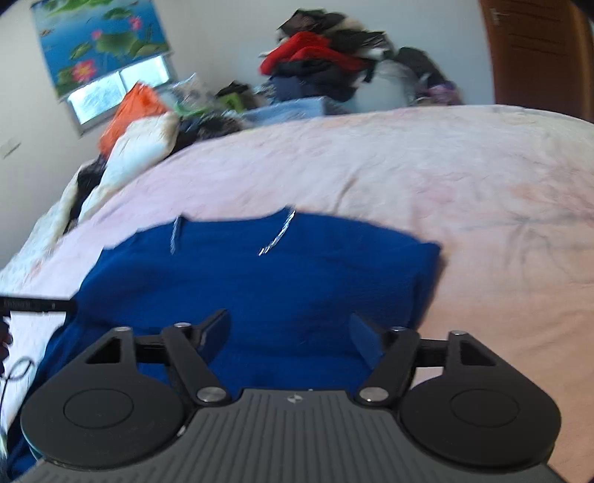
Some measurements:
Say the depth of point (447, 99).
~147.7 centimeters.
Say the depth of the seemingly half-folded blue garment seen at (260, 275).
~24.4 centimeters.
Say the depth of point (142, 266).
~30.9 centimeters.
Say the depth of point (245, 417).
~4.8 centimeters.
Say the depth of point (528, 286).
~14.5 centimeters.
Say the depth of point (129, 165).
~77.8 centimeters.
